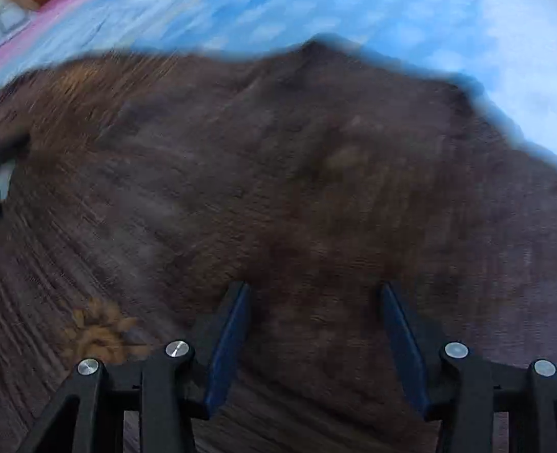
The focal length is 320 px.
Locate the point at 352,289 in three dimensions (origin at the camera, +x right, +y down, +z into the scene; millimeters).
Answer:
(28, 25, 118)

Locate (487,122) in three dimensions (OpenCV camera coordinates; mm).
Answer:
(122, -60, 148)

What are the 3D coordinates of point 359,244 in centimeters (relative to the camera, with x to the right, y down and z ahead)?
(3.4, 0.8, 12.7)

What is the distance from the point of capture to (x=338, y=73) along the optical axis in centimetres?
19.2

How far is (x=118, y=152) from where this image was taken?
0.18 m

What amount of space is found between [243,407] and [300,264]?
0.06 meters

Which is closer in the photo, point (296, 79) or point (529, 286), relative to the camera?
point (529, 286)

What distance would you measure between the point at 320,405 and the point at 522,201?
0.447 ft

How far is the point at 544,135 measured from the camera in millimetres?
159

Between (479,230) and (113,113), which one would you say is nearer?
(479,230)

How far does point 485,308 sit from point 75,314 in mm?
184

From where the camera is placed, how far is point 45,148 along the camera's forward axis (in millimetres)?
194

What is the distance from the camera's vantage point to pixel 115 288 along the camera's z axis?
0.13m

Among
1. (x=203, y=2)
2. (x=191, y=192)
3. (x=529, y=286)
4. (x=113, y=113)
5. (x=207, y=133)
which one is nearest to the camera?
(x=529, y=286)

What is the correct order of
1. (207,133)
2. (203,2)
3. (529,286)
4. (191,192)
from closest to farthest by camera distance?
(529,286) → (191,192) → (207,133) → (203,2)

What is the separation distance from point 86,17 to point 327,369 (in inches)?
23.76

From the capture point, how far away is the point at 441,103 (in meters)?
0.17

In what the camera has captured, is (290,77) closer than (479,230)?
No

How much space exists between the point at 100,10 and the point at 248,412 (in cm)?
60.6

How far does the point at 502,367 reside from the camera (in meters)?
0.06

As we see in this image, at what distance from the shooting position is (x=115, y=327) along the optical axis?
12.1 cm

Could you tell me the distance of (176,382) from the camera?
69 mm

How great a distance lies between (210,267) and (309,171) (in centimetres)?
6.6
